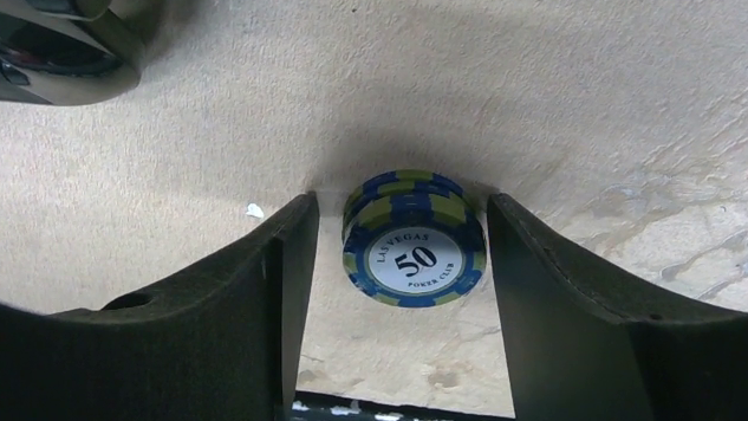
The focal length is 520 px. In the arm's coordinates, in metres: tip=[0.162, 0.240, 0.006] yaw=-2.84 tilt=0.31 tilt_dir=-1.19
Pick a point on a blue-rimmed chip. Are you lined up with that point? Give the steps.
Blue-rimmed chip: at (414, 240)
Going straight down, the gripper lands at: (402, 203)
Error right in the picture ≈ 0.004 m
Error up in the picture ≈ 0.000 m
Picture right, in the arm's axes = (cos(yaw), sin(yaw)) = (cos(-2.84), sin(-2.84)) = (-0.955, -0.297)
Picture up, in the arm's axes = (-sin(yaw), cos(yaw)) = (0.297, -0.955)
Move = error right × picture right + error up × picture up = 0.004 × (-0.955, -0.297) + 0.000 × (0.297, -0.955) = (-0.004, -0.001) m
New position = tip + move = (0.162, 0.240) + (-0.004, -0.001) = (0.158, 0.239) m
Distance to move = √((-0.004)² + (-0.001)²) = 0.004 m
Lined up (within 0.02 m)? 0.004 < 0.02, so yes
